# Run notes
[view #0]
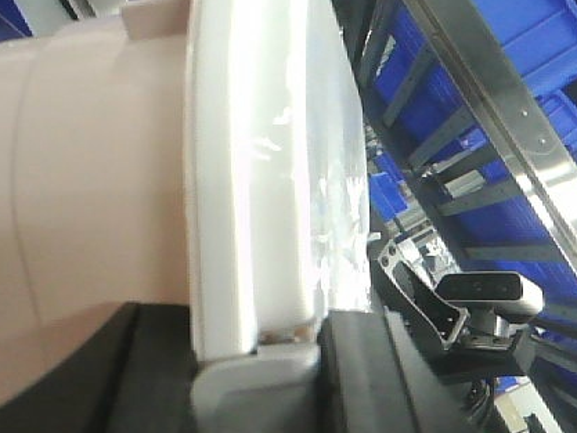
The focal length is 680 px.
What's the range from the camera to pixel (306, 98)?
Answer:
10.6 centimeters
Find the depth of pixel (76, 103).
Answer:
11.3 centimeters
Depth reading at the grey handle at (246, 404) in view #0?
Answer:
9.5 centimeters
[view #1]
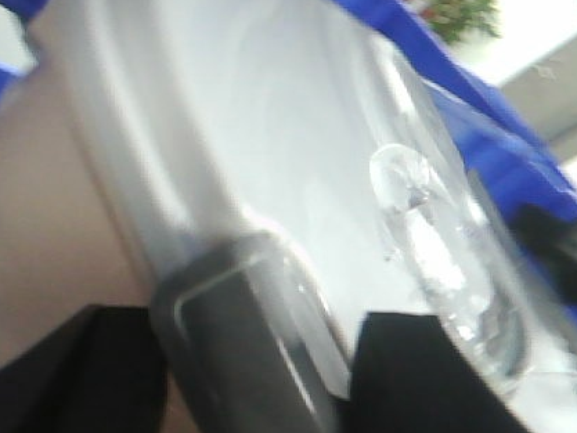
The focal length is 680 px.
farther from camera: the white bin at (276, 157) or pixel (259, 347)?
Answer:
The white bin at (276, 157)
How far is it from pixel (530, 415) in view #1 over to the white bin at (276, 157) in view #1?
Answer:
12.9 centimeters
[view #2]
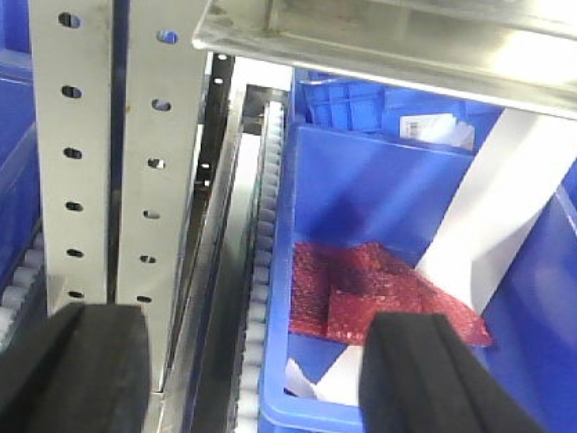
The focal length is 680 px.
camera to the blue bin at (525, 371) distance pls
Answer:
80.1 centimeters
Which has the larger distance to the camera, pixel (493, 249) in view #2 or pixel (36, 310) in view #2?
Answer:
Pixel (493, 249) in view #2
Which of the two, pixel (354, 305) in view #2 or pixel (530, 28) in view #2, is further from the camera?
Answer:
Pixel (354, 305) in view #2
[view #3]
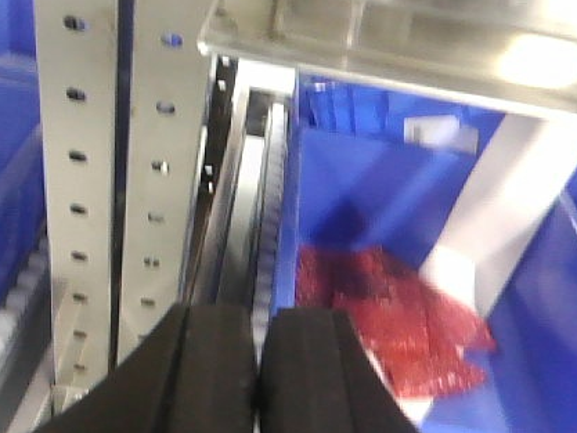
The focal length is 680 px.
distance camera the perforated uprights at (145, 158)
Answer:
47.2 centimeters
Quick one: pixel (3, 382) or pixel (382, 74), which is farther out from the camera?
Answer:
Pixel (3, 382)
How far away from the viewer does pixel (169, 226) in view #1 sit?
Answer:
11.9 centimeters
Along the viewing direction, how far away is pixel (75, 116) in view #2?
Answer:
43.4 centimeters
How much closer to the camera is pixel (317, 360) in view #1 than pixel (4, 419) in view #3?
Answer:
48.2 centimeters
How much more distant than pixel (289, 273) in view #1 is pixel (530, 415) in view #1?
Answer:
9.2 centimeters
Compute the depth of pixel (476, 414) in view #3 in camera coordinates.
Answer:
77.8 centimeters
